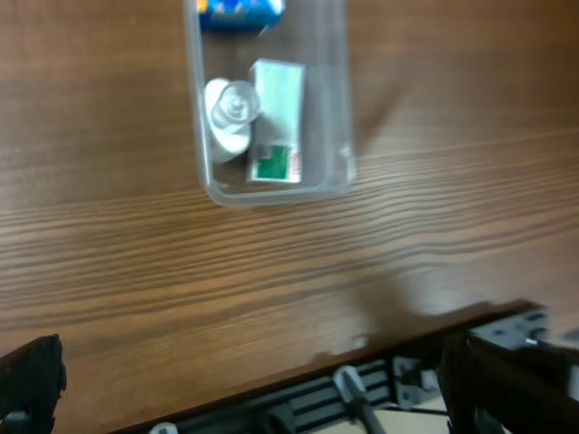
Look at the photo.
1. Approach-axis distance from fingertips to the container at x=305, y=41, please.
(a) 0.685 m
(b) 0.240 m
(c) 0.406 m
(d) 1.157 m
c
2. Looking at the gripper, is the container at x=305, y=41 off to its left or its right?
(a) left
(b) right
b
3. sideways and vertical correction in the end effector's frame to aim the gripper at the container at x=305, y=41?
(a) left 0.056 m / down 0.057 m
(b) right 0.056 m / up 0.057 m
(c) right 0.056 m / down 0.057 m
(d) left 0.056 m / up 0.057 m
b
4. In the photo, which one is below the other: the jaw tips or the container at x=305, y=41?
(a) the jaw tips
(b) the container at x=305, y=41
a
